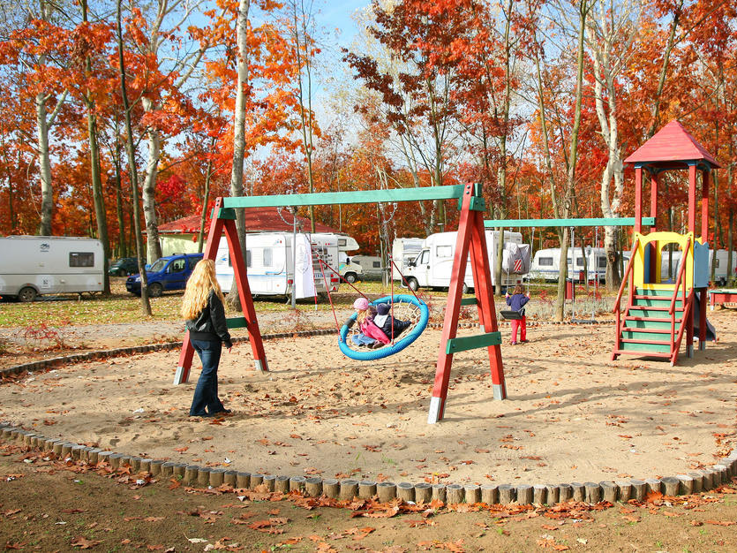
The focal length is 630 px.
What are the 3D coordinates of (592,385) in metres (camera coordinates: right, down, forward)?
(2.98, 1.45, 8.30)

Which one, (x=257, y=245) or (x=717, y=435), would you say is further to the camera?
(x=257, y=245)

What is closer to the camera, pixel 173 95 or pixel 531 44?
pixel 531 44

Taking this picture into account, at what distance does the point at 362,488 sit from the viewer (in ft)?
14.8

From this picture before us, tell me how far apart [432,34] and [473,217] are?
17752 mm

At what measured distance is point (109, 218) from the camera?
50696 millimetres

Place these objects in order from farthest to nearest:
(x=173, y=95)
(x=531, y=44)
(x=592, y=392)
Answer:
(x=173, y=95) > (x=531, y=44) > (x=592, y=392)

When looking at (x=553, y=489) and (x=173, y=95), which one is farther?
(x=173, y=95)

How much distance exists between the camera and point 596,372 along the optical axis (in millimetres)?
9242

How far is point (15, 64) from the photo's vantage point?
1663 cm

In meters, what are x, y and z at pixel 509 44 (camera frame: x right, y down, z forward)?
(4.71, -7.72, 20.94)

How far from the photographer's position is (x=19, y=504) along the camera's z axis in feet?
14.7

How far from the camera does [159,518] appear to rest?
4.24 meters

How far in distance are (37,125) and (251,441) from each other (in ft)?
81.0

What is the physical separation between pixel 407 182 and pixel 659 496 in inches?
1601

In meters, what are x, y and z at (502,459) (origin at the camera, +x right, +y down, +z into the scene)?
(1.12, 1.53, 5.25)

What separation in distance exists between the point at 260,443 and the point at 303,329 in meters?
8.02

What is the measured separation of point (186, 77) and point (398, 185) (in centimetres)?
1558

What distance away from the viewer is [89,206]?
46.7m

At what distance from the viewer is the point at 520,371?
9.29 m

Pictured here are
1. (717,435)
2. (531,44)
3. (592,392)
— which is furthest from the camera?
(531,44)

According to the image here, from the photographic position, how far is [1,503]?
4.47 m

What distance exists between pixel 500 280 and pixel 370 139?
631 inches
